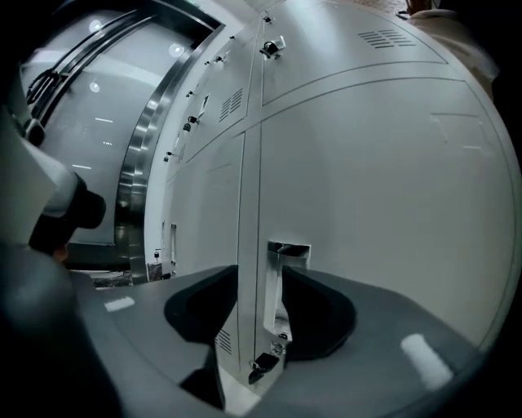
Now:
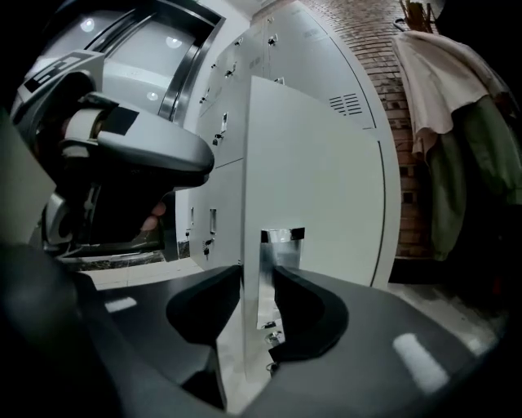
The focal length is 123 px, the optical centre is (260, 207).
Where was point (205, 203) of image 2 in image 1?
[172, 215]
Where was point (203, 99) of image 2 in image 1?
[190, 93]
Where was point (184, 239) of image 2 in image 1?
[154, 261]
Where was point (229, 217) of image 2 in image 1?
[192, 240]
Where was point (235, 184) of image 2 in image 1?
[202, 181]
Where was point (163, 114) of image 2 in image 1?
[147, 112]
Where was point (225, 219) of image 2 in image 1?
[188, 242]
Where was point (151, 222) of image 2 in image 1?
moved
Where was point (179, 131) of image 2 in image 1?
moved
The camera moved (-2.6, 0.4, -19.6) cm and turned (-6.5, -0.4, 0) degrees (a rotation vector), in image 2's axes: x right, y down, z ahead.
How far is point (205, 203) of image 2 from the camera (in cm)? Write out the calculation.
Match in image 1: (172, 215)
Lens distortion: too large to triangulate
Depth by eye ≈ 55.5 cm
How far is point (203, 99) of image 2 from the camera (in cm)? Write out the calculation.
Match in image 1: (190, 93)
Lens distortion: too large to triangulate
Depth by eye ≈ 65.1 cm
